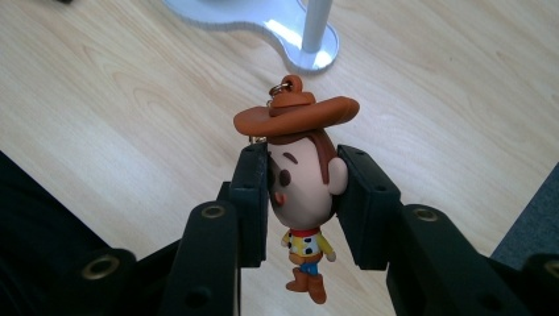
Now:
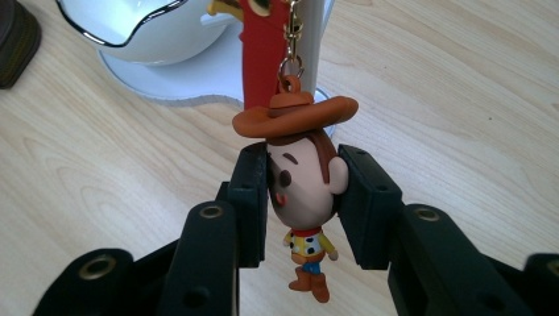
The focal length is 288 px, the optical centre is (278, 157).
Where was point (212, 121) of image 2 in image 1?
[241, 44]
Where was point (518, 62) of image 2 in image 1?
[478, 18]
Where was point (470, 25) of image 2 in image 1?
out of view
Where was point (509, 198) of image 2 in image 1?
[457, 117]
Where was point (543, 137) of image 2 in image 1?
[487, 76]
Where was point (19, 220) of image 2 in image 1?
[83, 111]
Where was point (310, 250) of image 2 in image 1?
moved
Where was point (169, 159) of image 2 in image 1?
[205, 72]
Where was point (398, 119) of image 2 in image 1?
[385, 54]
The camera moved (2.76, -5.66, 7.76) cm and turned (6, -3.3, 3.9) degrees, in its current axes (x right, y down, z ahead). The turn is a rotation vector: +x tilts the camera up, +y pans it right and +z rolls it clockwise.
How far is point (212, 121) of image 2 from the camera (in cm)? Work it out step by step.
Match in image 1: (241, 44)
Lens distortion: small
Without the rotation = (241, 44) rotated by (-6, 3.3, -3.9) degrees = (252, 80)
Shift in y = 80 - 121 = -41 px
Pixels from centre = 80 - 157 = -77 px
Depth = (focal length * move down - pixels from centre * move ahead) / shift = (288 * (-5.66) - (-77) * 7.76) / (-41) = (-1630.08 - (-597.52)) / (-41) = -1032.56 / (-41) = 25.2 cm
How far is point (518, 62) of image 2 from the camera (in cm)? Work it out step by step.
Match in image 1: (478, 18)
Lens distortion: small
Without the rotation = (478, 18) rotated by (-6, 3.3, -3.9) degrees = (484, 35)
Shift in x = 484 - 518 = -34 px
Pixels from centre = 484 - 278 = 206 px
Depth = (focal length * move right - pixels from centre * move ahead) / shift = (288 * 2.76 - 206 * 7.76) / (-34) = (794.88 - 1598.56) / (-34) = -803.68 / (-34) = 23.6 cm
